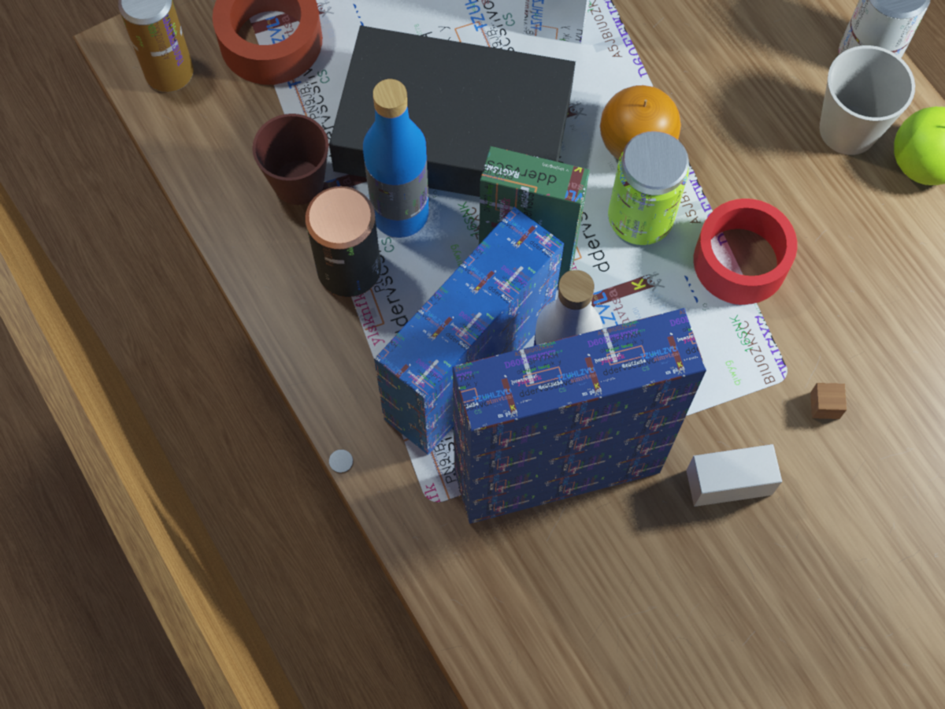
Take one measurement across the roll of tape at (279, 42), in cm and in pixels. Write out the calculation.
True span ≈ 10.9 cm
Opposite edges: (218, 42), (321, 42)
Span in pixels = 321 - 218 = 103 px
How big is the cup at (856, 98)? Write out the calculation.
True span ≈ 11.0 cm
Opposite edges: (822, 136), (896, 55)
Span in pixels = √((896 - 822)² + (136 - 55)²) = 110 px
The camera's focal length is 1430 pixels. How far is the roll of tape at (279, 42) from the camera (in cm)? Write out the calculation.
Depth = focal length × true span / span in pixels = 1430 × 10.9 / 103 = 151.3 cm
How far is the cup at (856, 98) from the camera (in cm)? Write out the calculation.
Depth = focal length × true span / span in pixels = 1430 × 11.0 / 110 = 143.0 cm
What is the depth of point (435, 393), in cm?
126.0
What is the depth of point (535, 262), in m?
1.285
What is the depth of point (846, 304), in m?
1.454
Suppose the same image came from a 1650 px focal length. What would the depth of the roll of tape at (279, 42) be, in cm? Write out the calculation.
Depth = focal length × true span / span in pixels = 1650 × 10.9 / 103 = 174.6 cm
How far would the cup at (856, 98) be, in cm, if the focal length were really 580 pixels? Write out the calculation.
Depth = focal length × true span / span in pixels = 580 × 11.0 / 110 = 58.0 cm
